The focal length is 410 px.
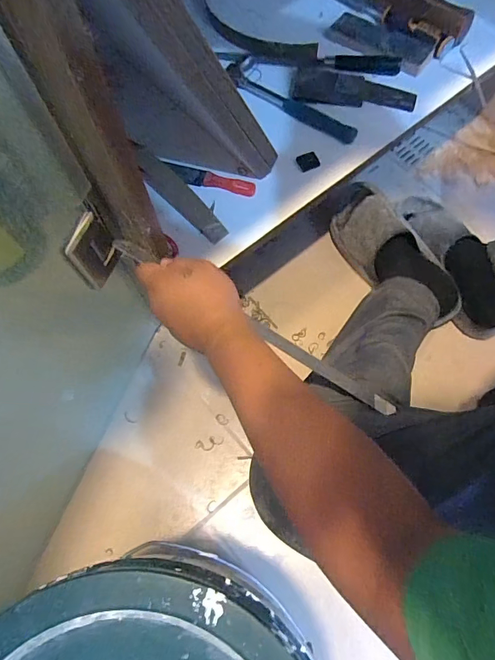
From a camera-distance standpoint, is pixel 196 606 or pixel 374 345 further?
pixel 374 345

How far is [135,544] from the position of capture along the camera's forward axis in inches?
23.35

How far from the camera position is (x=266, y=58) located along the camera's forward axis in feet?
2.400

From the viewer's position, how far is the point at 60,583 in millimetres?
288

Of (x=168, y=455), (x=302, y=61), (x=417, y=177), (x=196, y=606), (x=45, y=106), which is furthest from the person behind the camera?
(x=417, y=177)

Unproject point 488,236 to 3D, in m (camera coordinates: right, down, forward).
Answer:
(0.454, -0.175, 0.767)

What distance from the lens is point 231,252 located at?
23.01 inches

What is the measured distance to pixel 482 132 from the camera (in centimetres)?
84.9

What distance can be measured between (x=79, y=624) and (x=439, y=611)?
23.8cm

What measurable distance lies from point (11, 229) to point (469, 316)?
0.786 meters

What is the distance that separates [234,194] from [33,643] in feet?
1.823

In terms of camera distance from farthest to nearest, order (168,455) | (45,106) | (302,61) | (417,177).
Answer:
1. (417,177)
2. (302,61)
3. (168,455)
4. (45,106)

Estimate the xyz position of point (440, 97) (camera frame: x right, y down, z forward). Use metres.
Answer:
(0.323, -0.389, 0.689)

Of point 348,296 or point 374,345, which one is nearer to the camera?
point 374,345

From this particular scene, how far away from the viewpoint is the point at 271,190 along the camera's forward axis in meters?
0.628

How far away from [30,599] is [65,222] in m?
0.639

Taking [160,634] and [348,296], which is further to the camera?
[348,296]

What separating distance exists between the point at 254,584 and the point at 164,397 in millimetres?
307

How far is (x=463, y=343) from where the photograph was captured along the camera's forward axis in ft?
2.359

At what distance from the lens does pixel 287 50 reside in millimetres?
724

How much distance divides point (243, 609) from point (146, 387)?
449 mm

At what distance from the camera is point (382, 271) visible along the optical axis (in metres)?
0.680

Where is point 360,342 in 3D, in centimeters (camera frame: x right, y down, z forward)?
(14.7, 1.7, 52.8)
